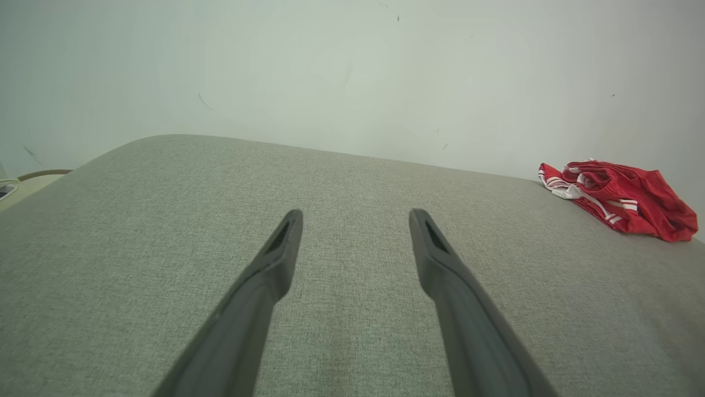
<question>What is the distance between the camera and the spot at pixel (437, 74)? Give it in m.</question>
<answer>0.551 meters</answer>
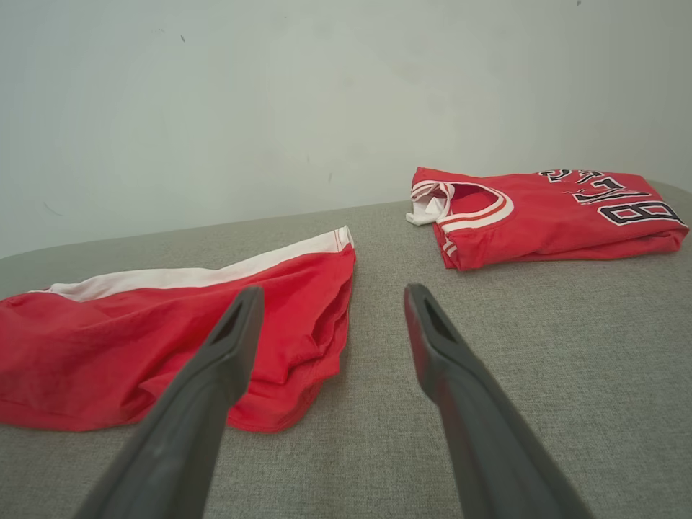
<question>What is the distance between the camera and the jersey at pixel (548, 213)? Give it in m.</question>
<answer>0.287 meters</answer>
